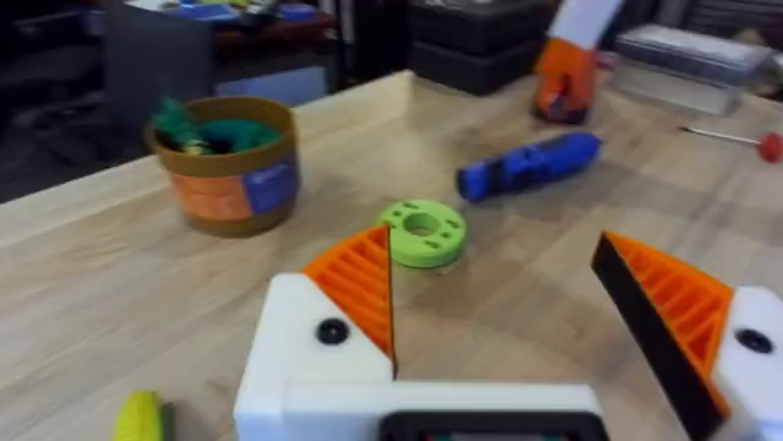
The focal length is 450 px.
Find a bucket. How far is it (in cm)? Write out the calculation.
Position in the image: (235, 188)
Edges: (176, 193), (294, 131)
Span in pixels = sqrt((294 - 176)**2 + (193 - 131)**2) = 133 px
Actual span ~ 12.6 cm
Depth = focal length * actual span / span in pixels = 450 * 12.6 / 133 = 42.6 cm
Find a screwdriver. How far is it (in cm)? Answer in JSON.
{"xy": [767, 145], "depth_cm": 59.2}
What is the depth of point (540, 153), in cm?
52.1
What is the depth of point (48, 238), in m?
0.448
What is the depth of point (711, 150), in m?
0.618
